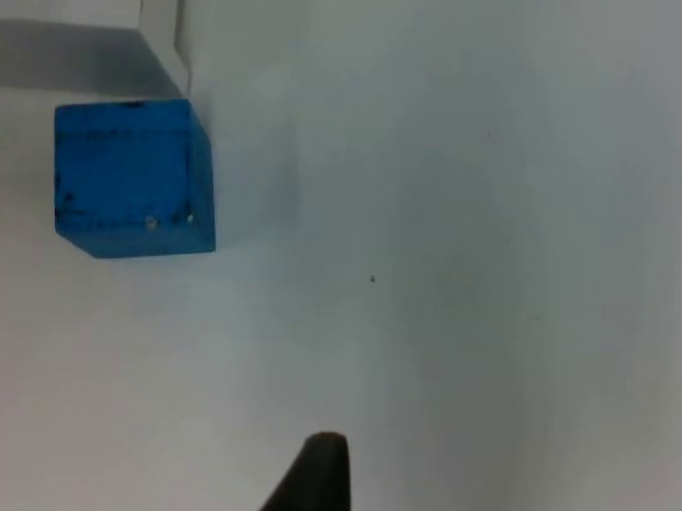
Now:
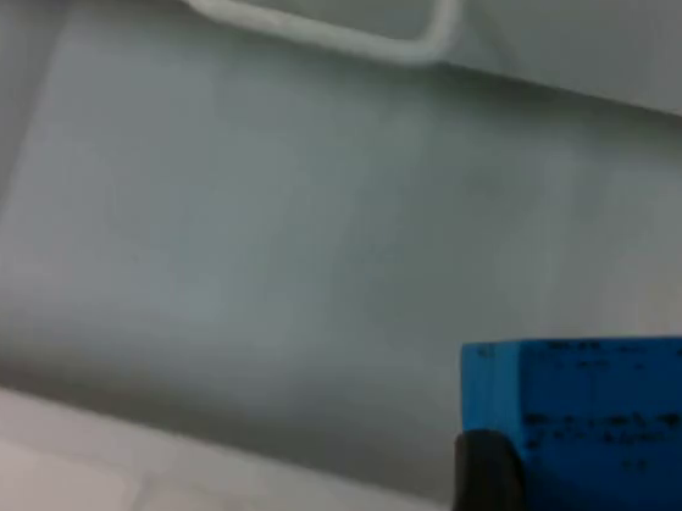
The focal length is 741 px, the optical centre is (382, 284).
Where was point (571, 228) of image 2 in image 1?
out of view
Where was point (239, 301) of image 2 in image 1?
out of view
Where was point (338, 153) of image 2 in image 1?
out of view
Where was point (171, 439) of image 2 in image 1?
out of view
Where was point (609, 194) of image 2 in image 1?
out of view
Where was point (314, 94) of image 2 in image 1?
out of view
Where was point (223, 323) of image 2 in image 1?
out of view
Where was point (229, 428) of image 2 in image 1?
out of view
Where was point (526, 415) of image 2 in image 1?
moved
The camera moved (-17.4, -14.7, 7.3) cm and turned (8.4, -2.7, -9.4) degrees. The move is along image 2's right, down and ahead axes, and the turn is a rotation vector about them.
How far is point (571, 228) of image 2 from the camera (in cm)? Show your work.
Match in image 1: out of view, so can't triangulate
Depth ≈ 31.0 cm
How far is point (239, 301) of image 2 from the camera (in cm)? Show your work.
Match in image 1: out of view, so can't triangulate
Depth ≈ 29.9 cm
